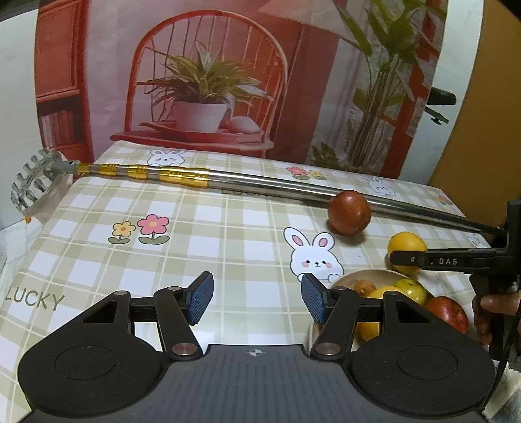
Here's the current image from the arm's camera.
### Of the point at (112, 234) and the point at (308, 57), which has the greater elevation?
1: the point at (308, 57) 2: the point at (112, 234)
1

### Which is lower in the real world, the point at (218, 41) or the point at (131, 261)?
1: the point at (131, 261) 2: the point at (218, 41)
1

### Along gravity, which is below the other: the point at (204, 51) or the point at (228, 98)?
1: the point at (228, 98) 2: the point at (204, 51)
1

